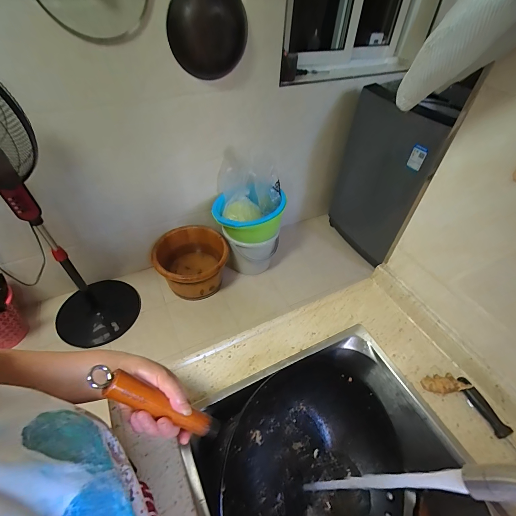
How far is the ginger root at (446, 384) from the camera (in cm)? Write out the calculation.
Opposite edges: (421, 386), (471, 383)
Real size ~ 8.7 cm
Size in pixels = sqrt((471 - 421)**2 + (386 - 383)**2) = 50 px
Focal length ~ 290 px
Distance from the camera = focal length * real size / size in pixels = 290 * 8.7 / 50 = 50.5 cm
